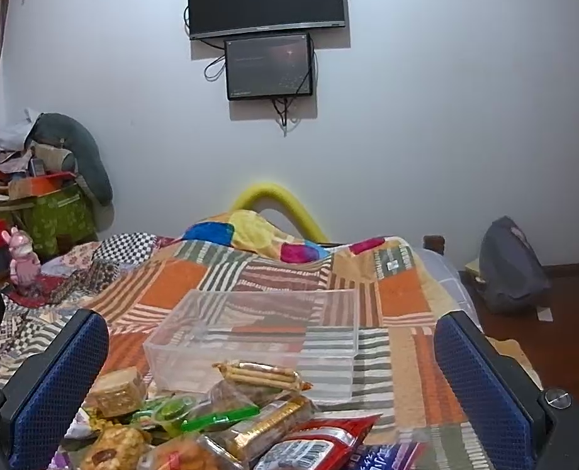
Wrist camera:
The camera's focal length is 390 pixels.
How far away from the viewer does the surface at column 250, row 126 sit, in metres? Approximately 1.779 m.
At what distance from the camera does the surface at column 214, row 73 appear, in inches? Approximately 67.6 in.
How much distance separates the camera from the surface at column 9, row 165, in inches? Approximately 63.3 in.
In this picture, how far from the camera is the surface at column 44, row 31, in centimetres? Approximately 171.1 cm.
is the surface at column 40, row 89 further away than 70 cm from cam Yes.
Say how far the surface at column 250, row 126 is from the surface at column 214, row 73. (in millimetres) Approximately 313 mm.
